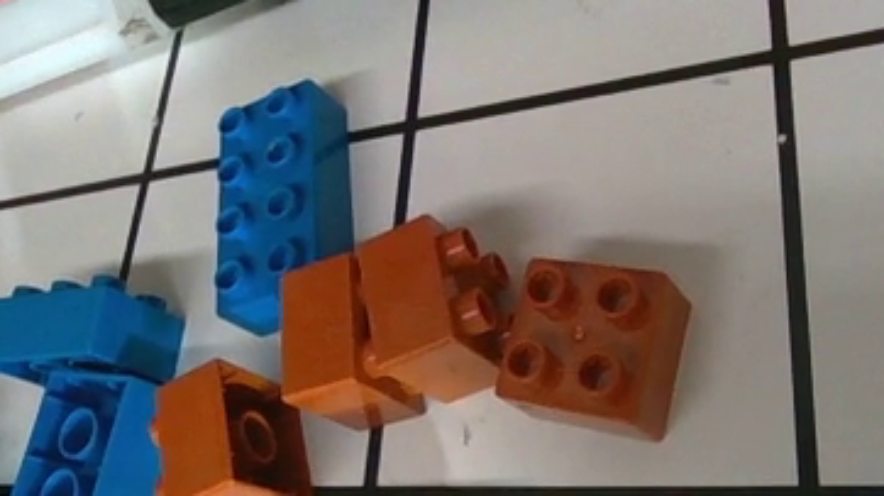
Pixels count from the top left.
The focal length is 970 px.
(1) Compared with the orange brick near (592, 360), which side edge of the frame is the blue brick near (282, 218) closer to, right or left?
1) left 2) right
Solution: 1
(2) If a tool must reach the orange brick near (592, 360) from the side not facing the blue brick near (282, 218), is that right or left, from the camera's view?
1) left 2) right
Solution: 2
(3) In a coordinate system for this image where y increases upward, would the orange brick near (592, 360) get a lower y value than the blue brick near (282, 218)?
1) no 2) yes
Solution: 2
